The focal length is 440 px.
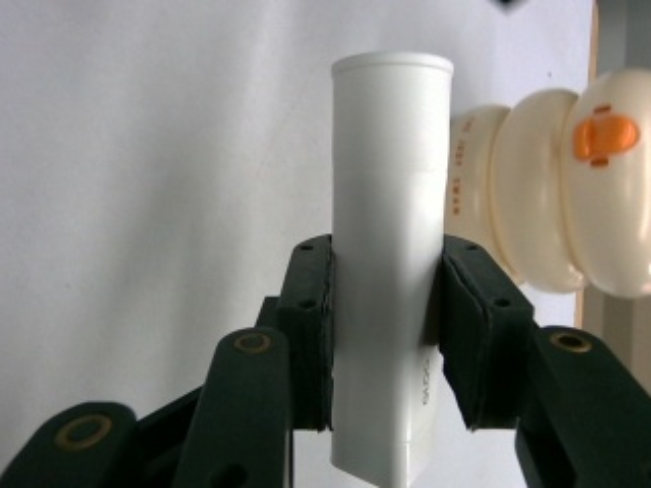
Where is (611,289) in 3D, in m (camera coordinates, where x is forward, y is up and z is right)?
(0.189, -0.020, 0.126)

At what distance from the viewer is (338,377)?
8.3 centimetres

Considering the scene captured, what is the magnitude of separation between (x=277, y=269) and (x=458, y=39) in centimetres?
18.6

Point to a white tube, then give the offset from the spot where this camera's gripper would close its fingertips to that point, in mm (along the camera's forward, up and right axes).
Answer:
(389, 184), offset (-37, 17, -3)

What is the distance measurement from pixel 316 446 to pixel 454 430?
0.10 meters

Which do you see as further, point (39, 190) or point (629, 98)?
point (629, 98)

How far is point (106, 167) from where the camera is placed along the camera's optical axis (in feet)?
0.40

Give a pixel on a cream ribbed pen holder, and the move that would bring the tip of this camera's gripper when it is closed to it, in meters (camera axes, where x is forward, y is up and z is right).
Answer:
(576, 194), offset (0.059, 0.026, 0.086)

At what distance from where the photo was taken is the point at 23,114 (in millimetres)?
110

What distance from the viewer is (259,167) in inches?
6.19

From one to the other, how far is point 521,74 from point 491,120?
0.14 m

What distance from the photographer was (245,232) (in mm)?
153

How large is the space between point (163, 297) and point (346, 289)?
0.243 ft

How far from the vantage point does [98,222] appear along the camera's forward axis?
0.397 feet

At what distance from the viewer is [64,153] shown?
11.6cm

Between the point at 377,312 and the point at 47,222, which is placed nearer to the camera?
the point at 377,312

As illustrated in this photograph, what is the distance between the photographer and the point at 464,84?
25.9 centimetres

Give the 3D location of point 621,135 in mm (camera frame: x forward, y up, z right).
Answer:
(158, 40, 110)

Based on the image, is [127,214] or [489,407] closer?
[489,407]
